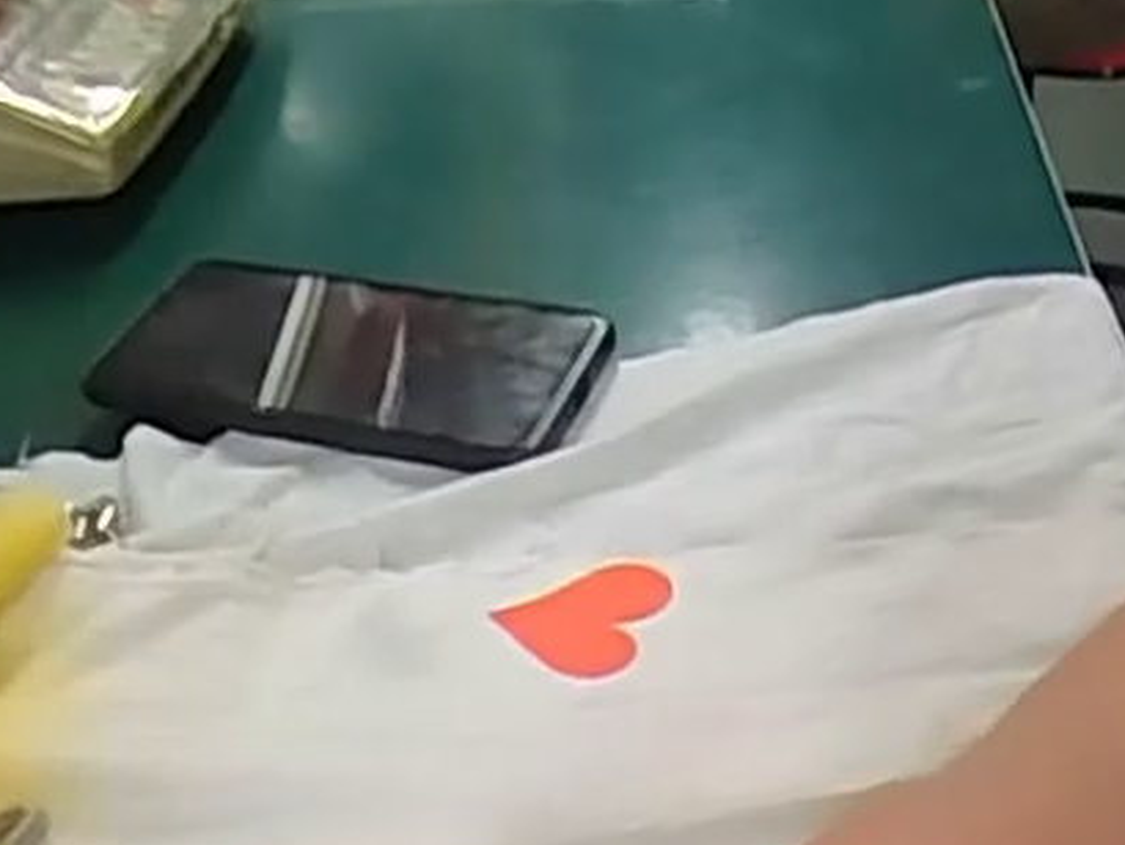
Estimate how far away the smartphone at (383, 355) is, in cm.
54.7
